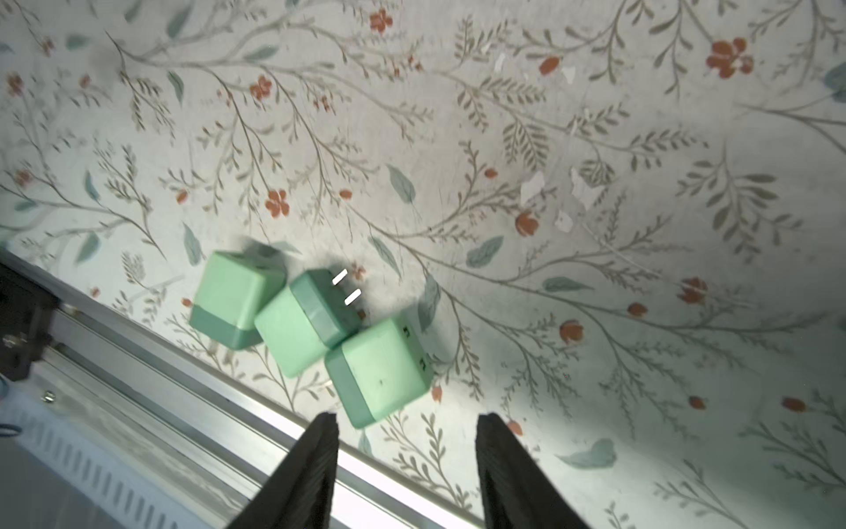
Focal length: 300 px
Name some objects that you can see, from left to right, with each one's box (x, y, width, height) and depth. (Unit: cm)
silver metal rail: [0, 252, 482, 277], 19.9 cm
green cube: [189, 252, 97, 98], 17.0 cm
green cube: [255, 269, 106, 108], 15.8 cm
green cube: [325, 316, 109, 113], 14.9 cm

